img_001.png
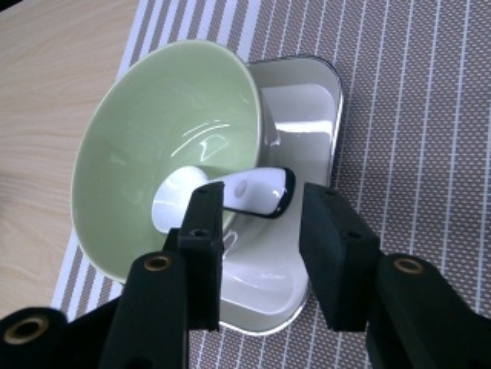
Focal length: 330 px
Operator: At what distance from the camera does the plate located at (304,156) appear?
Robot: around 19.1 centimeters
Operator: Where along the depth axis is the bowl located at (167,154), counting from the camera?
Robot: around 21.3 centimeters
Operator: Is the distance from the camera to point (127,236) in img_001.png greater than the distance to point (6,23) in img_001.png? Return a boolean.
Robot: false
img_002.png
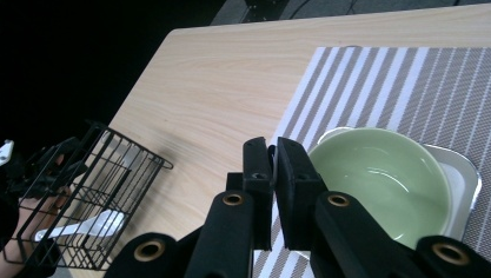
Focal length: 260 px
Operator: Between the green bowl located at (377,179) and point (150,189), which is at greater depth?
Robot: point (150,189)
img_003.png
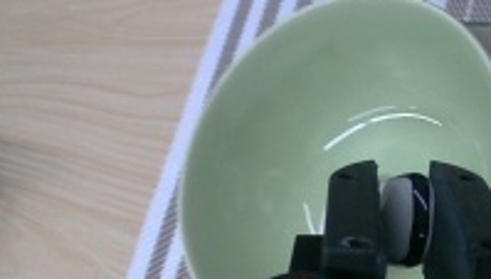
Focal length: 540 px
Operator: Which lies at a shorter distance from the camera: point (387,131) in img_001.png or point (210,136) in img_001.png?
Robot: point (387,131) in img_001.png
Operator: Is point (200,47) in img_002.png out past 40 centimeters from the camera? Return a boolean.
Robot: true
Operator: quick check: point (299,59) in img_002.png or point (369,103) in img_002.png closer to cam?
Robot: point (369,103) in img_002.png
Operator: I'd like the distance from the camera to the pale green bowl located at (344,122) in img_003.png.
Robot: around 22.2 centimeters
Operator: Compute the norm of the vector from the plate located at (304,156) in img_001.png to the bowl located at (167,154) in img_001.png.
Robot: around 8.6 centimeters
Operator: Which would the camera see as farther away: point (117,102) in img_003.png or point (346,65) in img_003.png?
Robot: point (117,102) in img_003.png
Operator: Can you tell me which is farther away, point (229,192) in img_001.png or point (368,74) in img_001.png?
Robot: point (368,74) in img_001.png
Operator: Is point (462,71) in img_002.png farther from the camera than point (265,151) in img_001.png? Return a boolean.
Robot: true
